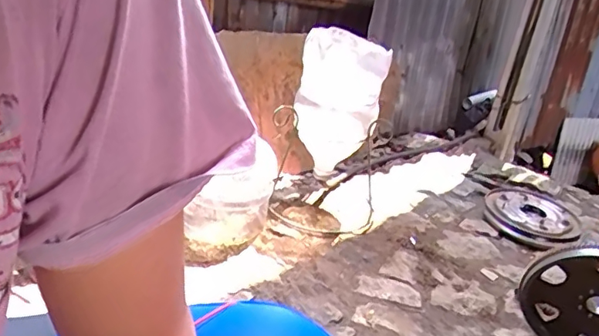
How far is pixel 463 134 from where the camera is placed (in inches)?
99.66

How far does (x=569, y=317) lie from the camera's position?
1272 millimetres

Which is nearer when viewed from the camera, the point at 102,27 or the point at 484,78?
the point at 102,27

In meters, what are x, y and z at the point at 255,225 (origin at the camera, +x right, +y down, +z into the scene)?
(-0.123, 0.159, 1.478)

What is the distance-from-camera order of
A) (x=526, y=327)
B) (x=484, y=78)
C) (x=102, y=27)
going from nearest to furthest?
(x=102, y=27) → (x=526, y=327) → (x=484, y=78)

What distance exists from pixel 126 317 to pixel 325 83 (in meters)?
1.221

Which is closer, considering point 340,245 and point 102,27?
point 102,27

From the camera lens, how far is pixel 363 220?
5.488ft

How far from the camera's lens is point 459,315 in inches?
52.40

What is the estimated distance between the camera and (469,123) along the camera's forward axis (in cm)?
251.7

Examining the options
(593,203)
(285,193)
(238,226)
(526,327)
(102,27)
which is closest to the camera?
(102,27)

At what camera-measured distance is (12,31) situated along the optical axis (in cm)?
18.8

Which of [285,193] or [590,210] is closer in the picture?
[285,193]

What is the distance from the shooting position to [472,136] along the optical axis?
8.142ft

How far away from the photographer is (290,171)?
1926mm

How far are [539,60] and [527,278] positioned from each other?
100.6 cm

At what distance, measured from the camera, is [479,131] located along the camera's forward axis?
2.435m

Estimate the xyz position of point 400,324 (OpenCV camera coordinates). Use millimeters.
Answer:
(238, 370, 1265)

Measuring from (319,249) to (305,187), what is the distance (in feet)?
1.206

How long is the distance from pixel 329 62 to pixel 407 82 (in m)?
0.796

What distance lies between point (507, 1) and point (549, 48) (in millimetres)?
232

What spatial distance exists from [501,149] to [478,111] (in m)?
0.247

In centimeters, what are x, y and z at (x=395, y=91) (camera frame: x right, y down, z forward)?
(38.7, -30.9, 215.3)
